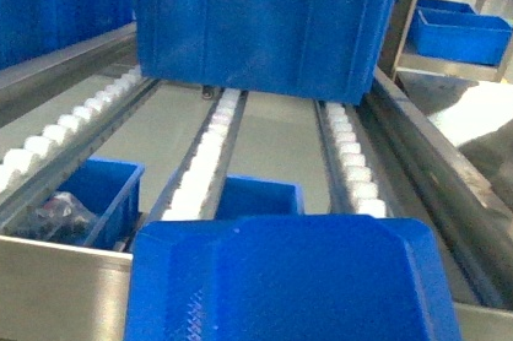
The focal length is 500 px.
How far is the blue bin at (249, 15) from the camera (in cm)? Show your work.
Actual span ≈ 32.1 cm
Edge pixels: (138, 15), (389, 15)
Apparent span = 389 - 138 = 251 px
Depth = focal length × actual span / apparent span = 500 × 32.1 / 251 = 63.9 cm
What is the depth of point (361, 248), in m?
0.070
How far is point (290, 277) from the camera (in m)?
0.067
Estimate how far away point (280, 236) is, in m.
0.070
